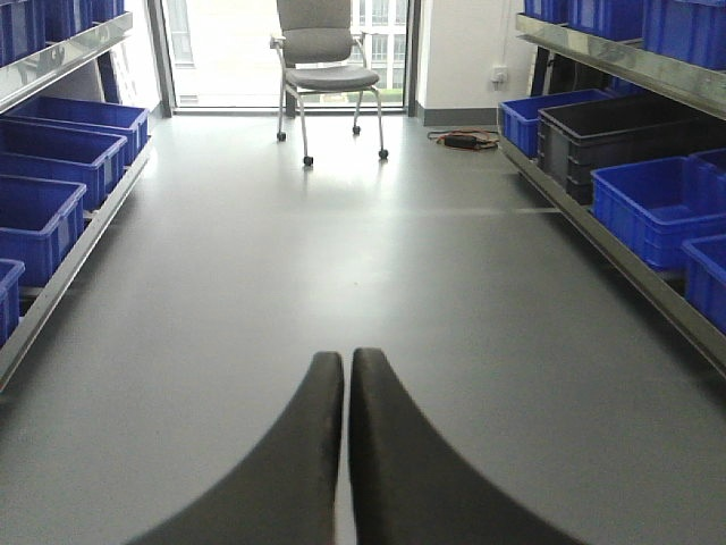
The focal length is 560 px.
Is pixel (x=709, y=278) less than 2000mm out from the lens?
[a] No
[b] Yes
b
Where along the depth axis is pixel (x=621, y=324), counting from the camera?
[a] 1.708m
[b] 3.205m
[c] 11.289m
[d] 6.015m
a
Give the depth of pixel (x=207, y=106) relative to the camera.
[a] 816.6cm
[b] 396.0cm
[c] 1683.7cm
b
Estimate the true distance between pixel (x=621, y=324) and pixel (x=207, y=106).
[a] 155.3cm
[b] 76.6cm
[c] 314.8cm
c
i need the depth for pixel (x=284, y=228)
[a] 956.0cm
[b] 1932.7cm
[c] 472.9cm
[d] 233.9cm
d
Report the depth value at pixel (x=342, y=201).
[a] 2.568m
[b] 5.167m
a
